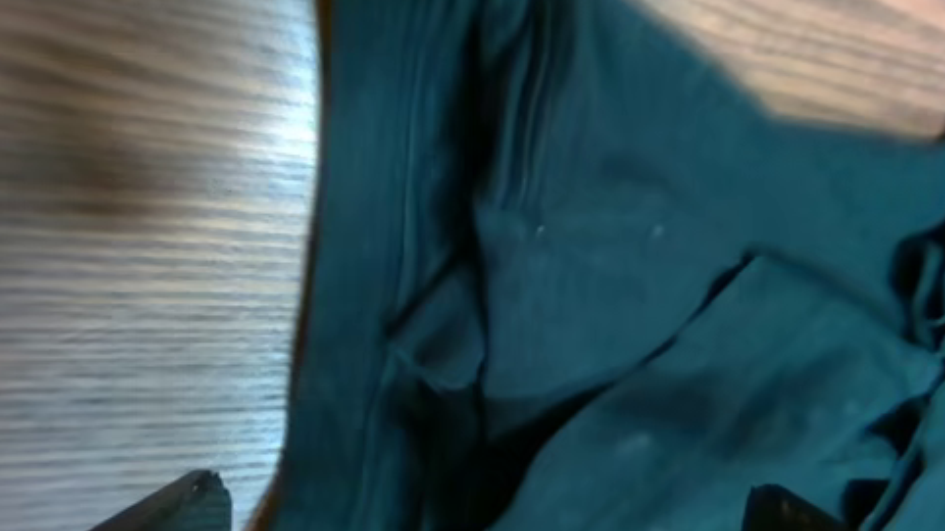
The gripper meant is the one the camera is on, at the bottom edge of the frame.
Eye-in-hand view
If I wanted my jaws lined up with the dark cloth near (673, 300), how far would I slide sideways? 5.0 cm to the right, approximately.
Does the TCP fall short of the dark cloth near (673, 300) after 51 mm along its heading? yes
